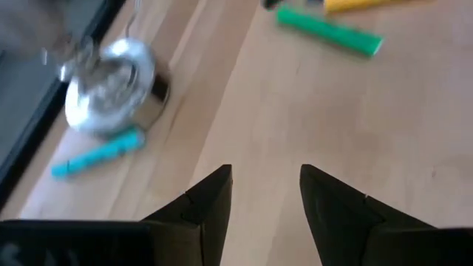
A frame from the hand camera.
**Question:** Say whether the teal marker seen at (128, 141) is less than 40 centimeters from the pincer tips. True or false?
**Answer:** True.

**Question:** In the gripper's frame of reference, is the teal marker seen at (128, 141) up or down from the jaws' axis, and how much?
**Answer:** Down 4.1 centimeters.

